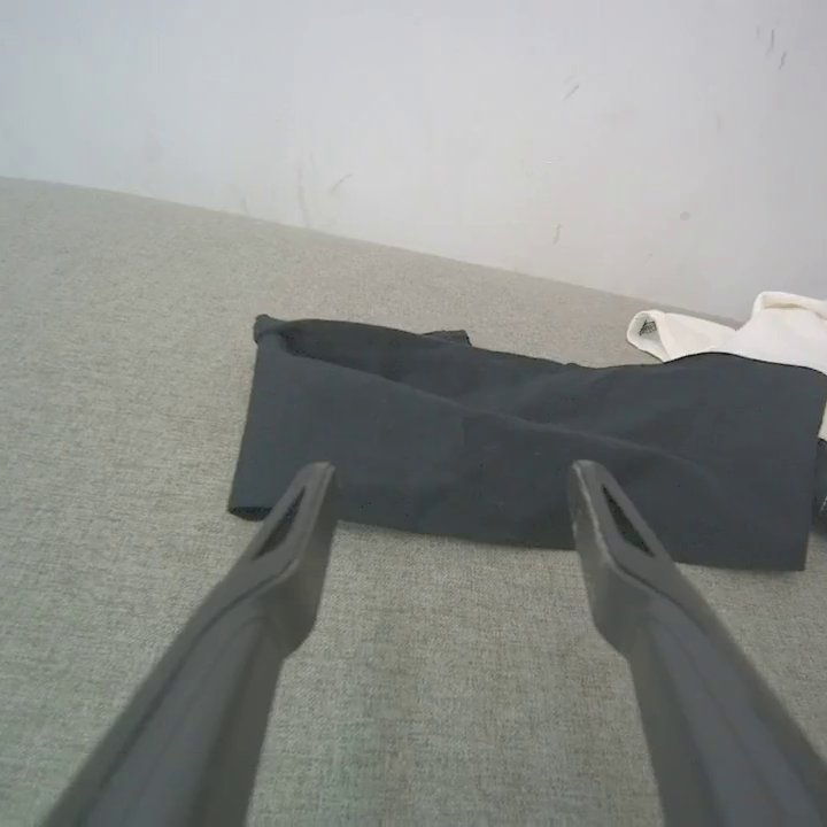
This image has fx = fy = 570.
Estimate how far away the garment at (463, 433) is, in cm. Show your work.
Actual size: about 22.5 cm
Opposite edges: (248, 411), (812, 469)
Size in pixels = sqrt((812 - 248)^2 + (469 - 411)^2) = 567 px
Distance from the camera = focal length * actual size / size in pixels = 570 * 22.5 / 567 = 22.6 cm
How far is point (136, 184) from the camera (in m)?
0.545
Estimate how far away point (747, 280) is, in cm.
62.8
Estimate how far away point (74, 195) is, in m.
0.387
